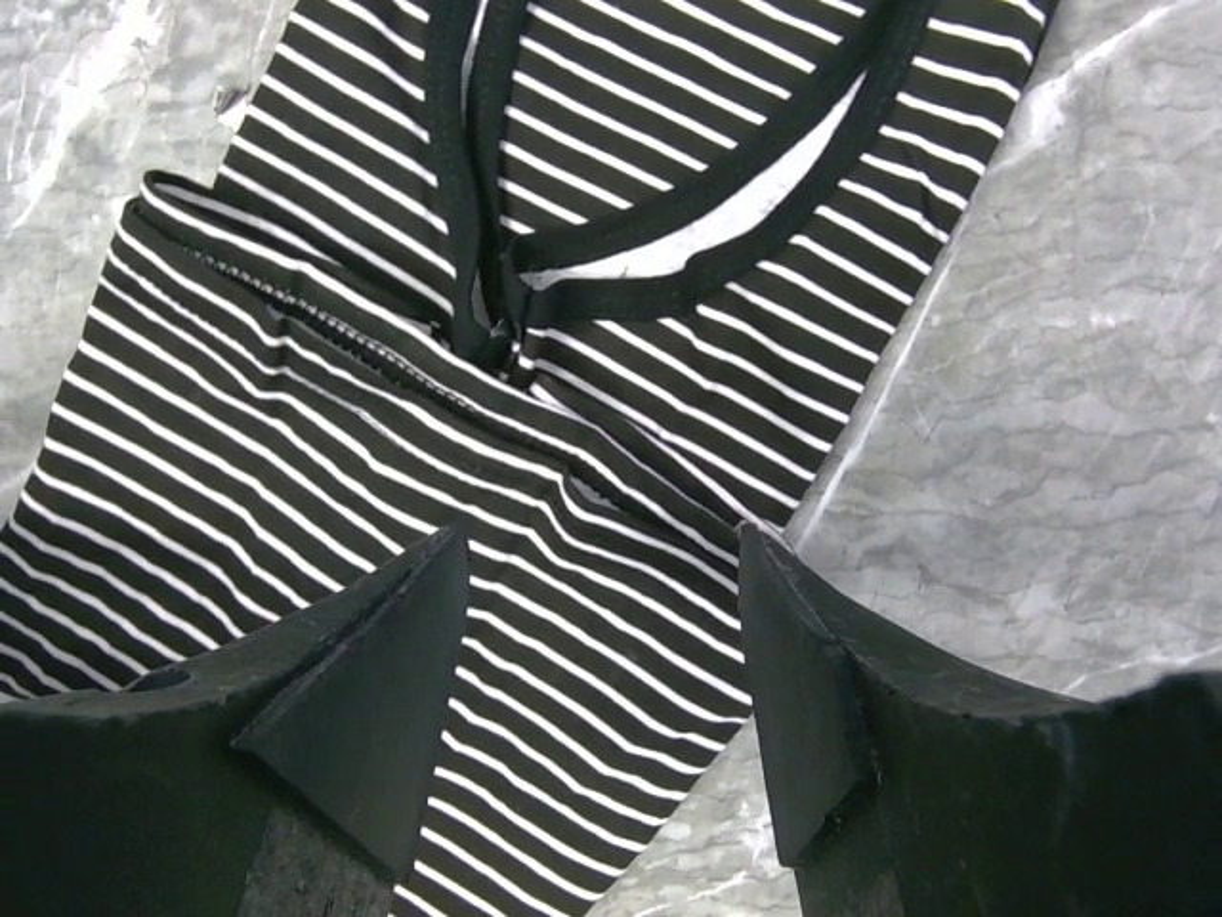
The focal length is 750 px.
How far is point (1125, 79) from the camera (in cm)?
20.3
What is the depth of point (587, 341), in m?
0.220
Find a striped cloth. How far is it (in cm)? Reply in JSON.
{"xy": [273, 415], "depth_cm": 21.3}
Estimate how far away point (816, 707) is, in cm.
8.4
